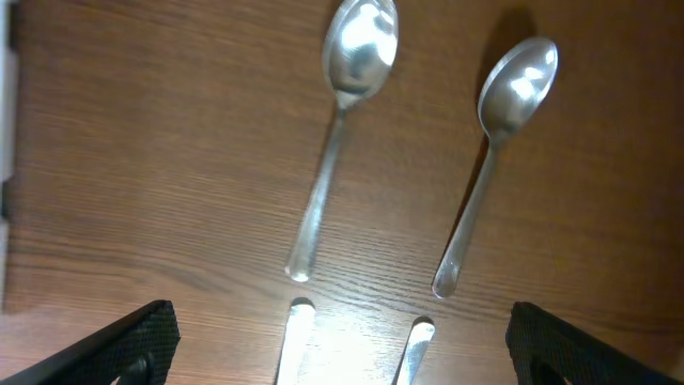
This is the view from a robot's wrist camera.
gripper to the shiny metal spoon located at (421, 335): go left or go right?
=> Right.
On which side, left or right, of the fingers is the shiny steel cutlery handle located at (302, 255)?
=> Left.
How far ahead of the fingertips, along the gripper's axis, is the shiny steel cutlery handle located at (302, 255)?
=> 13.7 centimeters.
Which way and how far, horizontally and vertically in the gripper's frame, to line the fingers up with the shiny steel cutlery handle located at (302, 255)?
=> 2.7 centimeters left, then 7.5 centimeters down.
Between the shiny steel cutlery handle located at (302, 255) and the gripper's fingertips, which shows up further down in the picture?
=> The gripper's fingertips.
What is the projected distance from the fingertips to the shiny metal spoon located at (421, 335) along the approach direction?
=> 13.4 centimeters.
